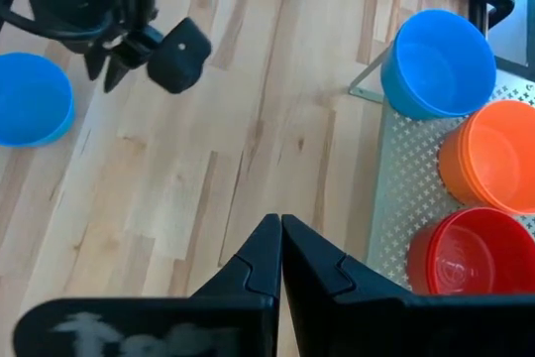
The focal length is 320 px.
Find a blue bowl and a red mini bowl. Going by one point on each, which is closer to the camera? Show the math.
Blue bowl: pixel (17, 94), depth ≈ 42.0 cm
Red mini bowl: pixel (480, 258), depth ≈ 34.1 cm
Compare the depths: 34.1 < 42.0
Closer to the camera: red mini bowl
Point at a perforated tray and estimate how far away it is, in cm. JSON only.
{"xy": [413, 202], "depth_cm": 35.7}
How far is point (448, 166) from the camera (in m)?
0.347
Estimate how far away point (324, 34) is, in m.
0.539
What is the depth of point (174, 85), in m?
0.307
